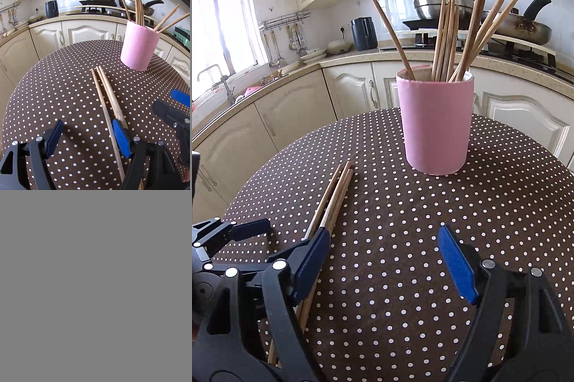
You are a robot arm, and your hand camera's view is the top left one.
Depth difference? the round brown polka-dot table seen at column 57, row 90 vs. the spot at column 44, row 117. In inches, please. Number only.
1.1
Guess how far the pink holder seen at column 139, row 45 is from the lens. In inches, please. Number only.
5.4
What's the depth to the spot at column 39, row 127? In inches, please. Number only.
4.0
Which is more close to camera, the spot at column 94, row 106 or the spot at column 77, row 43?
spot at column 94, row 106
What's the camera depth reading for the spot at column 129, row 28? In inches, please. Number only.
5.0
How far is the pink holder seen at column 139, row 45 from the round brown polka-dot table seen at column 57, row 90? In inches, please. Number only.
6.8
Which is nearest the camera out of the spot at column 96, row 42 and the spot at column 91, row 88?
spot at column 91, row 88
